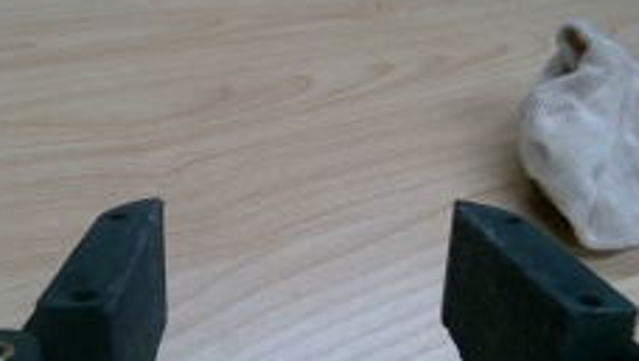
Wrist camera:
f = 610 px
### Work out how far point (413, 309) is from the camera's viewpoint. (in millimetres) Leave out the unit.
201

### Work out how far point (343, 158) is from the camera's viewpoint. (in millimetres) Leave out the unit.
255

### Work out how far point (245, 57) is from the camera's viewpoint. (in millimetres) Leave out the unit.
300

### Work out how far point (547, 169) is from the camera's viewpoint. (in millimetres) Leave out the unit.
237

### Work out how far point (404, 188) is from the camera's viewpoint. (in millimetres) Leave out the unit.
248

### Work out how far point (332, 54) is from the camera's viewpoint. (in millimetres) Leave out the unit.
319

